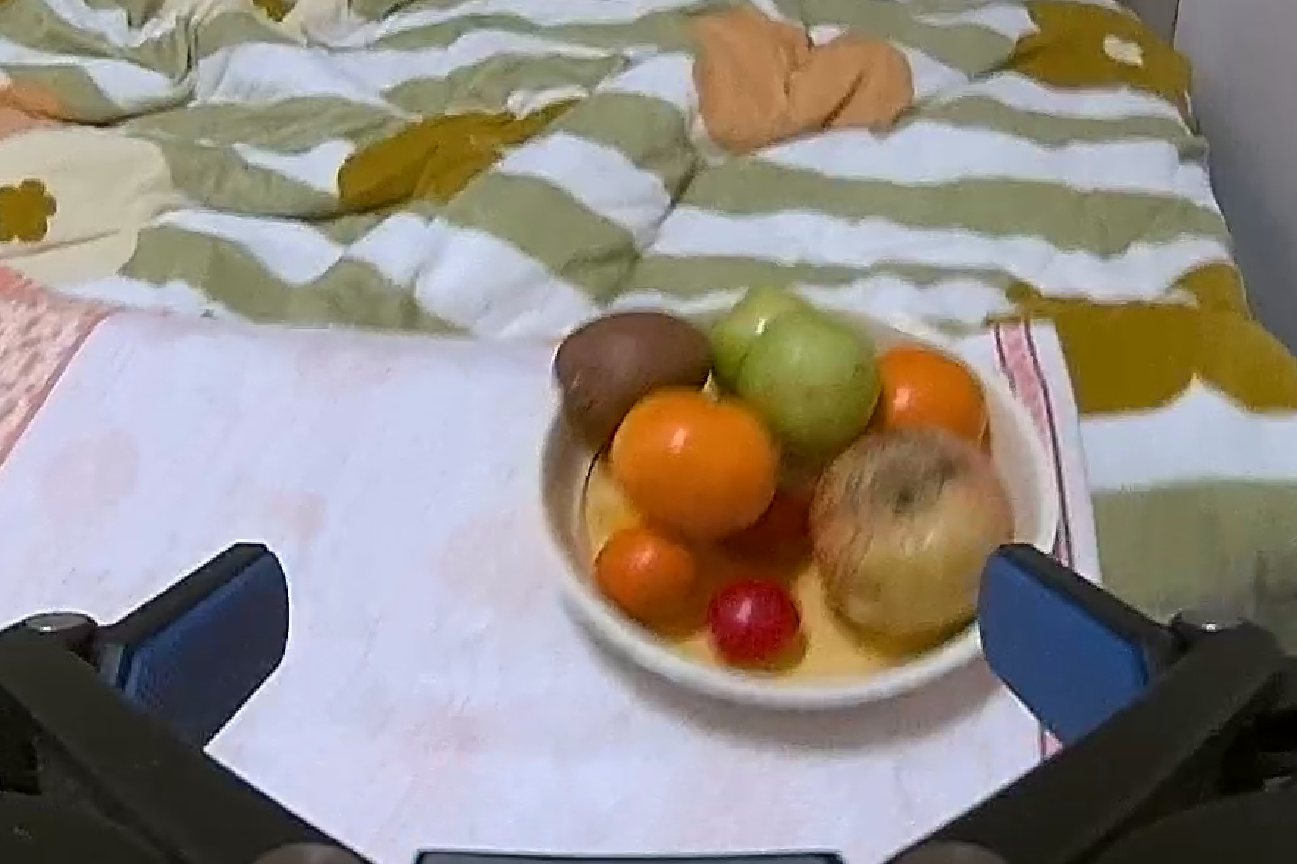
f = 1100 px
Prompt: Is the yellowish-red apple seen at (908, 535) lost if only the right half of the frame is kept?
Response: no

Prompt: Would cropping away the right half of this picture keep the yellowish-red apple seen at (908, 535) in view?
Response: no

